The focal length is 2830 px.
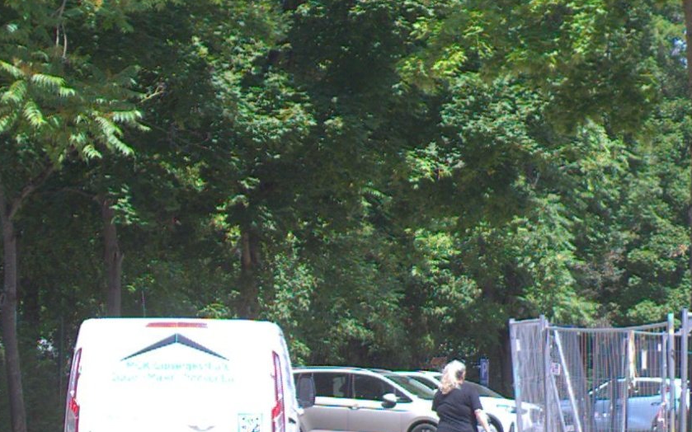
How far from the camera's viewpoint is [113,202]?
40640mm

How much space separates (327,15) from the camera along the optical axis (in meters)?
39.6

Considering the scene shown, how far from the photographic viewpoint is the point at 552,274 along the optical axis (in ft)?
212

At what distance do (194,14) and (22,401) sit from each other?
6243 mm

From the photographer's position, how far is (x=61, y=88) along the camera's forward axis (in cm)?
2882

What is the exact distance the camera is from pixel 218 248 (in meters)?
42.0

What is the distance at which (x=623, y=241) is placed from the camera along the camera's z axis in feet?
217

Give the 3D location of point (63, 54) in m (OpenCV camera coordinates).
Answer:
(-3.04, -1.72, 30.41)

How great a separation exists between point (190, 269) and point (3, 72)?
16502 mm

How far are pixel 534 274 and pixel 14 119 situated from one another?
108 ft

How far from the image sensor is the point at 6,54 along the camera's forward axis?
103ft

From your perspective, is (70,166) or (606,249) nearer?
(70,166)

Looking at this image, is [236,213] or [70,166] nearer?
[70,166]

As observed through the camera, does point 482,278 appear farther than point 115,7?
Yes

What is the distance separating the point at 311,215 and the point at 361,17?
503 centimetres

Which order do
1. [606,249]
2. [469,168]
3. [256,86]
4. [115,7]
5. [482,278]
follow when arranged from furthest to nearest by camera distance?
[606,249]
[482,278]
[469,168]
[256,86]
[115,7]

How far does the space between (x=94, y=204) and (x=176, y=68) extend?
753 centimetres

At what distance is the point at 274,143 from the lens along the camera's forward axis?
39.4 metres

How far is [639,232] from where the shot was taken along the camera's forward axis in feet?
217

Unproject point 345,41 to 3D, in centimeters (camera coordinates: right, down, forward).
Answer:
(-1, -248, 4057)

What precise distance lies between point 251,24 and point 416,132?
745 cm

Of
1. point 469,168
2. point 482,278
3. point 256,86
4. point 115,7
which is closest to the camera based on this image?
point 115,7

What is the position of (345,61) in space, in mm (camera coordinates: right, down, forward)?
(-17, -2462, 45458)
